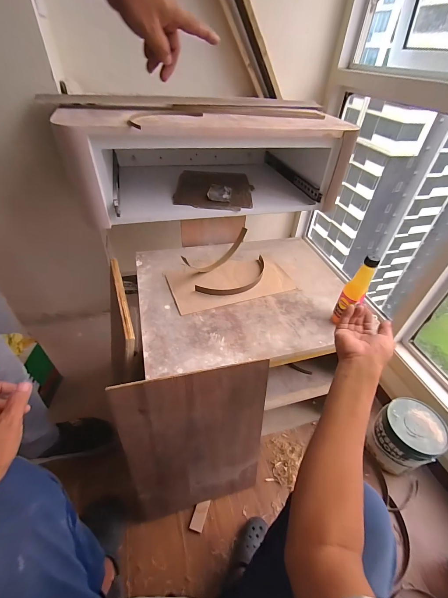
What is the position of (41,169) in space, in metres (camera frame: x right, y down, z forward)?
(-0.601, -0.424, 0.927)

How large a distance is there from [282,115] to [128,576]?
4.448 feet

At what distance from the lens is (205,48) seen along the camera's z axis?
3.289 ft

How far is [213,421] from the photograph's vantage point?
62.5cm

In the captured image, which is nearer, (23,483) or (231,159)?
(23,483)

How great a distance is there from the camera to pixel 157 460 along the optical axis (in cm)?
64.7

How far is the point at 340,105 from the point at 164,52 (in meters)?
1.030

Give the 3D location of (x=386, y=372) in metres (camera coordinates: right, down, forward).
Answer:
(0.620, 0.282, 0.993)

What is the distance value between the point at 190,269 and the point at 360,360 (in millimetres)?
543

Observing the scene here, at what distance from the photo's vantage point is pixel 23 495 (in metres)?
0.399

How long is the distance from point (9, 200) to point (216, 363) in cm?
90.8

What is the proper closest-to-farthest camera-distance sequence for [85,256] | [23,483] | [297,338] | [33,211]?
1. [23,483]
2. [297,338]
3. [33,211]
4. [85,256]

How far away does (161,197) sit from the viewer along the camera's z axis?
906 millimetres

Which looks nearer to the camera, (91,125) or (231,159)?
(91,125)

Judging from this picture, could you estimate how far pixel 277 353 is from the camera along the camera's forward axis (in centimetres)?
62.9

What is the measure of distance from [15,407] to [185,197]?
2.406 feet

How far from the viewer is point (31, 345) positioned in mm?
897

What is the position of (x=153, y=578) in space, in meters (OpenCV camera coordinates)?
(-0.175, 0.711, 0.668)

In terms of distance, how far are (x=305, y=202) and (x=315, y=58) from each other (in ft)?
2.029

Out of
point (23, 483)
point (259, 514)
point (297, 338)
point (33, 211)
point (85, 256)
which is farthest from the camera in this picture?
point (85, 256)

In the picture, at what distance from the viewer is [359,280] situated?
2.004ft

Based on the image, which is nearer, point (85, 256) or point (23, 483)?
point (23, 483)

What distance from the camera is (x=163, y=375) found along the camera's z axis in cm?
56.1
